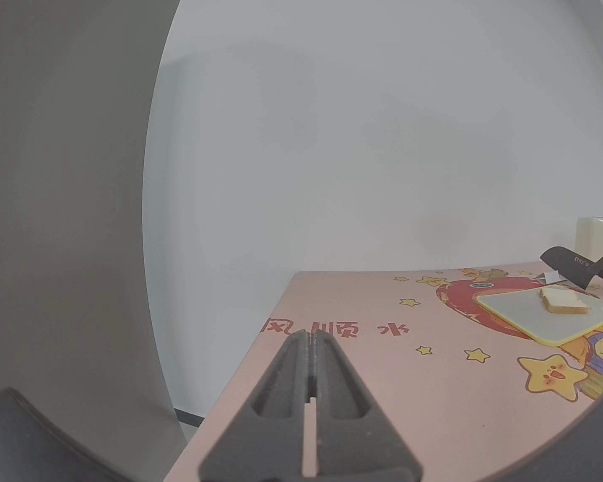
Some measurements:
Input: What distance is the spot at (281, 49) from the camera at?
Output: The spot at (281, 49) sits about 53.4 cm away.
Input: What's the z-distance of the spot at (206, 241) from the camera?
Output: 61.3 cm from the camera.
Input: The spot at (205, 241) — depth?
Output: The depth is 61.3 cm.
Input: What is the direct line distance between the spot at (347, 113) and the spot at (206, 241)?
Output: I get 54.7 cm.
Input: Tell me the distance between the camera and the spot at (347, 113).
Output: Somewhere near 54.7 cm.
